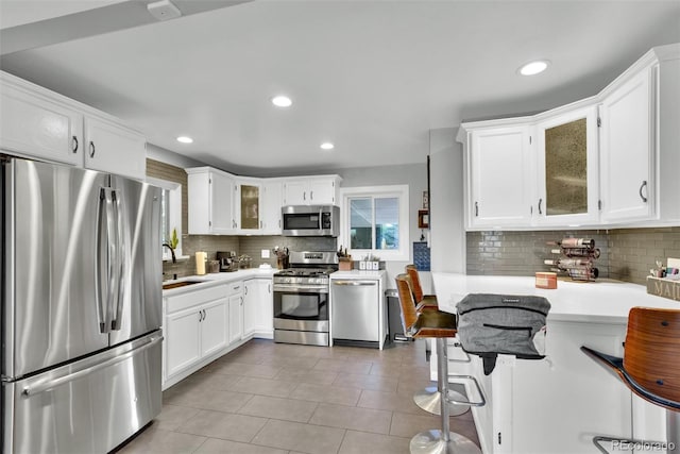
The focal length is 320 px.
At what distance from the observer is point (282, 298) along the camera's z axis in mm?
4125

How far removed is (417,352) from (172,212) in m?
3.31

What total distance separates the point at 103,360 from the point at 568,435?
2.58 meters

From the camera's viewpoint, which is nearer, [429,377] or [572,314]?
[572,314]

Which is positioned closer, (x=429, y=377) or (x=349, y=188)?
(x=429, y=377)

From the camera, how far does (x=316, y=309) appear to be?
3.99 meters

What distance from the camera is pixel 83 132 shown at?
2088 mm

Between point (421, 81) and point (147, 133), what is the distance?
262 centimetres

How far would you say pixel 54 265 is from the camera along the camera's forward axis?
1670 mm

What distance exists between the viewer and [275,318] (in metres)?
4.10

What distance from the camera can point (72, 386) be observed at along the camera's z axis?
1.74 meters

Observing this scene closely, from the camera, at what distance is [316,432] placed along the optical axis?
7.20ft

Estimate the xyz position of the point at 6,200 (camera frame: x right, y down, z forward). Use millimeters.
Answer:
(-1626, -130, 1547)

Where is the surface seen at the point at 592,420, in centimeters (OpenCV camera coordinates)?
(122, 93, 153)

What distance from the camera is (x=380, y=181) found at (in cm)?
463

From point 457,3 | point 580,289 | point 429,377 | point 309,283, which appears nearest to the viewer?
point 457,3

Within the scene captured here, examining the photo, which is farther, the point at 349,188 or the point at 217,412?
the point at 349,188

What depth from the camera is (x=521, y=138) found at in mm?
2488

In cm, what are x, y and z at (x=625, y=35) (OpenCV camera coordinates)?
(146, -98, 162)

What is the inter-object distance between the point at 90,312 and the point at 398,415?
2.17m

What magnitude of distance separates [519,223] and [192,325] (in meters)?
3.06

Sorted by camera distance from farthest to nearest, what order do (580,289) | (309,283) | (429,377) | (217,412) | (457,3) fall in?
(309,283) → (429,377) → (217,412) → (580,289) → (457,3)

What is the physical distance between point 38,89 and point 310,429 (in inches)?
107
